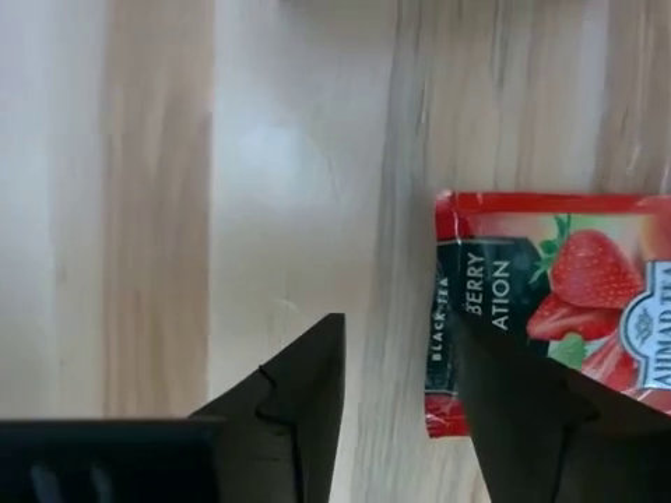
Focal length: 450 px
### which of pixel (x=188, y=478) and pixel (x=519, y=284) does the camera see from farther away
Pixel (x=519, y=284).

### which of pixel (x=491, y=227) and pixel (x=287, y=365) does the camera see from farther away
Pixel (x=491, y=227).

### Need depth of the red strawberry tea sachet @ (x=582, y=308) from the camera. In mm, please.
108mm.

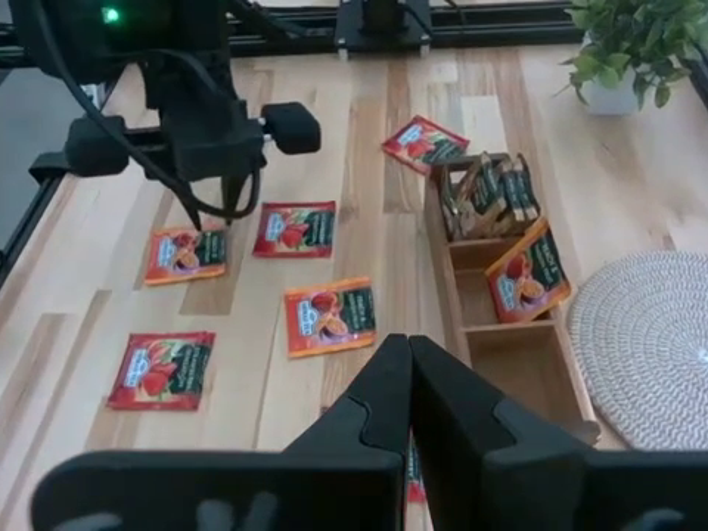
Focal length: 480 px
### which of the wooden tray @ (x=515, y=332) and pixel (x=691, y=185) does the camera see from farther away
Pixel (x=691, y=185).

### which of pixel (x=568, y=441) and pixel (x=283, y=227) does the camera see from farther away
Pixel (x=283, y=227).

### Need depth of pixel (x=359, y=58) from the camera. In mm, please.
633mm.

